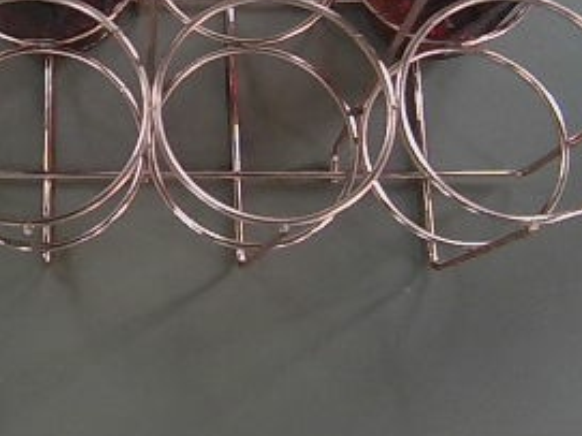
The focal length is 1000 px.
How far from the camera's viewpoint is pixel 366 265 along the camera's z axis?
47.0 cm

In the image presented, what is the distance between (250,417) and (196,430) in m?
0.024

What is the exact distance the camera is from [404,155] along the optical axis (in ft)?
1.581

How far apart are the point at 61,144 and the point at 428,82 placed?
0.585 feet

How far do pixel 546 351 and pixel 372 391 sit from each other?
81mm

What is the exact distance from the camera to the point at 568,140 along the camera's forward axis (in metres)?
0.489

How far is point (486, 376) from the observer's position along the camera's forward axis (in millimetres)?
469

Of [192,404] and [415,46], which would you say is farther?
[192,404]

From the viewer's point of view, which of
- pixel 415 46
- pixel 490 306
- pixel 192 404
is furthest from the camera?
pixel 490 306

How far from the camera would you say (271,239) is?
1.521ft

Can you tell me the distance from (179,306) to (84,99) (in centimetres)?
10.6

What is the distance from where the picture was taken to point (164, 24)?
47.5 cm

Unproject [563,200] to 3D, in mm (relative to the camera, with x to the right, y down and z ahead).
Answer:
(125, -9, 492)

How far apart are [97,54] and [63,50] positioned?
0.086 feet

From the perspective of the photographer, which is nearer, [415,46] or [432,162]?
[415,46]

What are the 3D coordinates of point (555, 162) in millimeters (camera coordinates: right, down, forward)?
(123, -27, 495)

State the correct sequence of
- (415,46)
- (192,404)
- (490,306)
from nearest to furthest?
(415,46) → (192,404) → (490,306)

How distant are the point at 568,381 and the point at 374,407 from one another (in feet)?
0.288

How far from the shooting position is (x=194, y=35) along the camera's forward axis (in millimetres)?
477

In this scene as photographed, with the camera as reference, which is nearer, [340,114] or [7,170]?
[7,170]

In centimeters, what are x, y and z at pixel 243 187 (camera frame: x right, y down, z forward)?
(-2.2, -1.4, 46.7)

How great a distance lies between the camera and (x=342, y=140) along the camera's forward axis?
47.9 centimetres

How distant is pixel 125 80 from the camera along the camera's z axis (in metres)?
0.467
